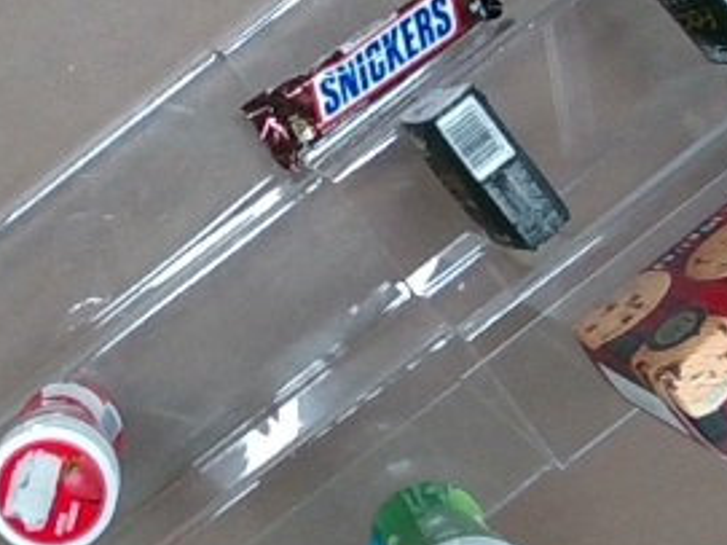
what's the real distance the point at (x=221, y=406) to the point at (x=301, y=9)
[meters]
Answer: approx 0.223m
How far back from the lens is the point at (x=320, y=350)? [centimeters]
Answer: 59.4cm from the camera.
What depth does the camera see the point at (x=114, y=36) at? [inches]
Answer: 22.0in.
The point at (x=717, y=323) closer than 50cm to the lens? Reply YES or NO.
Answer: YES
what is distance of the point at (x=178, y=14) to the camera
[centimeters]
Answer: 56.2cm from the camera.
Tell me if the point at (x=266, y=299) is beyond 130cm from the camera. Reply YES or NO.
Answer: NO
